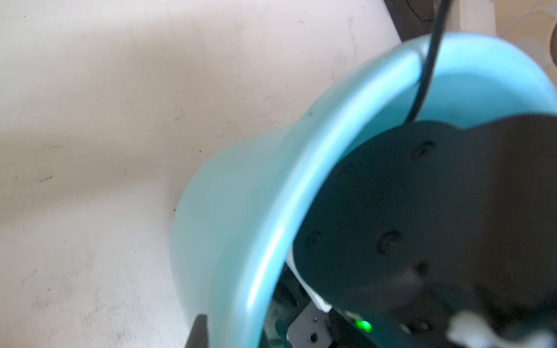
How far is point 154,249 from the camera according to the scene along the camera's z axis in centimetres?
25.3

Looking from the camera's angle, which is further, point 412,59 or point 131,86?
point 131,86

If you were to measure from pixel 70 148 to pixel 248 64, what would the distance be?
22.5 cm

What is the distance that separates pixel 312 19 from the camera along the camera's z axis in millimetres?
416

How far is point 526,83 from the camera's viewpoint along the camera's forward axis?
11.9cm

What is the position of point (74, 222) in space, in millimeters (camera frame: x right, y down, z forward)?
(-189, 42, 231)

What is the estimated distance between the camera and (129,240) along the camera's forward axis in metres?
0.25

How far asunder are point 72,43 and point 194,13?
149mm

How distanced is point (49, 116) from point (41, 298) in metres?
0.16

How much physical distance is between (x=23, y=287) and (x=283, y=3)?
17.16 inches

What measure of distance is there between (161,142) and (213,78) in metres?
0.10

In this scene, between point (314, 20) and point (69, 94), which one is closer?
point (69, 94)

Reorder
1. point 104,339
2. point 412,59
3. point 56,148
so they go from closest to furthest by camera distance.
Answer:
point 412,59
point 104,339
point 56,148

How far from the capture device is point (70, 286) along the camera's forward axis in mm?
218

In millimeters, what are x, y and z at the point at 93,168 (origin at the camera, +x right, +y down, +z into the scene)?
(-183, -5, 249)

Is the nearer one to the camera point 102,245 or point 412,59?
point 412,59

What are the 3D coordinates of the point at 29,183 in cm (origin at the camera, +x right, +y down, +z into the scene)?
(-23.1, 0.8, 22.3)

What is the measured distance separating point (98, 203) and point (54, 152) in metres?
0.07

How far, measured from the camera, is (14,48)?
246 millimetres

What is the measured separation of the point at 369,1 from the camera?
47.2 cm

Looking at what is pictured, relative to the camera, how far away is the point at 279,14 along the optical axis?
1.295ft

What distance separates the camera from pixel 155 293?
9.61 inches

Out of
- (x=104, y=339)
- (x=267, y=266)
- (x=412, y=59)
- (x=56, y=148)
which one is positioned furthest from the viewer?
(x=56, y=148)
